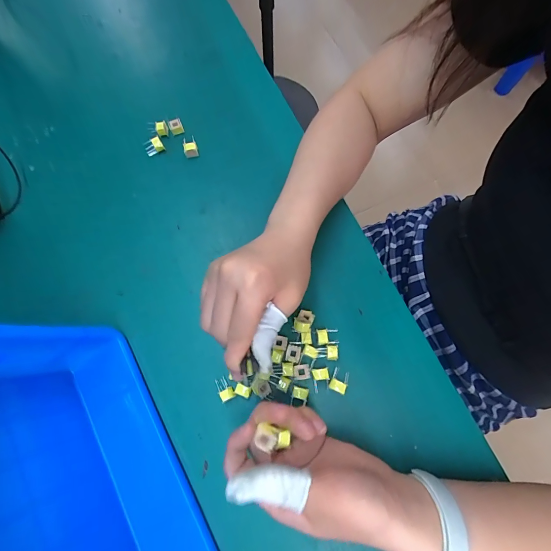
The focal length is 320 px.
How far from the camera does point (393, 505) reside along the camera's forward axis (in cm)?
20.9

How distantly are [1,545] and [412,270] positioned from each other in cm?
46.9

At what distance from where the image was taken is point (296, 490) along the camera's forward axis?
0.659ft

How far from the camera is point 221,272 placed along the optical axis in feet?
0.78

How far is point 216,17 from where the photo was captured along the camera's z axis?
29.14 inches

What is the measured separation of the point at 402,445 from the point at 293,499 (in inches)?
6.02

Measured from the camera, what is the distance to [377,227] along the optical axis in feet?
1.75

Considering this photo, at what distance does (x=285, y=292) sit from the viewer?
0.827 feet

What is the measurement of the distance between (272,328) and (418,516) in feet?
0.53

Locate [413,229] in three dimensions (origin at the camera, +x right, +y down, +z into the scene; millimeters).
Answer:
(209, -70, 476)

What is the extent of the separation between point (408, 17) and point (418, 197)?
1542 millimetres

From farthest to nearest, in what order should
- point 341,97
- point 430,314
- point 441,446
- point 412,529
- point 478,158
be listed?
point 478,158 → point 430,314 → point 341,97 → point 441,446 → point 412,529

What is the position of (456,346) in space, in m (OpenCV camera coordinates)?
(0.228, 0.090, 0.399)

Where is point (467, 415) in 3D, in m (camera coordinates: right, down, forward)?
(0.188, 0.137, 0.310)

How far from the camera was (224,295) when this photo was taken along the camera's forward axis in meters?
0.24

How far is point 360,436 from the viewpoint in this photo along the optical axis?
0.31 m

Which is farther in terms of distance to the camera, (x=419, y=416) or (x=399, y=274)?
(x=399, y=274)

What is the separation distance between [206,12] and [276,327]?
760 millimetres

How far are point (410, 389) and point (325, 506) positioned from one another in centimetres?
16.7

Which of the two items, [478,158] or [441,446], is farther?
[478,158]

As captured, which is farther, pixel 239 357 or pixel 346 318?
pixel 346 318

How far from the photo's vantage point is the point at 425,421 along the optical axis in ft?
1.02

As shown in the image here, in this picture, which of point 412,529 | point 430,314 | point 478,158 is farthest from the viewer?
point 478,158
